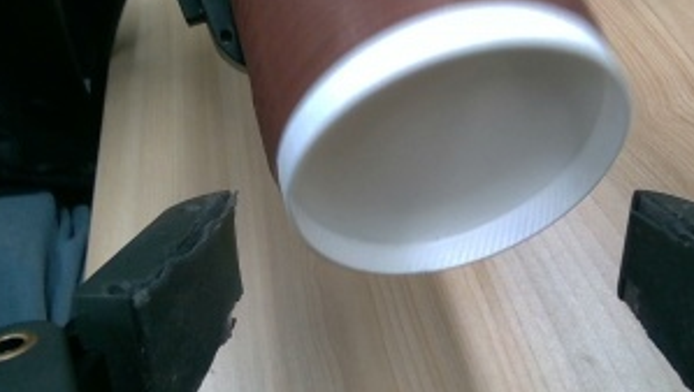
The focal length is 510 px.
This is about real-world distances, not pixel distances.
A straight line from point (x=126, y=17) to point (x=82, y=142) would be 114 mm long.
The distance between the lens and point (x=126, y=17) is 409 mm.
From the lens, point (x=583, y=383) is about 176 mm away.
The depth gap between point (x=664, y=267) and the farther point (x=82, y=142) is 284 mm.
Point (x=121, y=295) is at a depth of 65 mm.
Looking through the camera, point (x=379, y=293) is about 217 mm away.
Looking through the camera, point (x=193, y=311) is about 78 mm away.
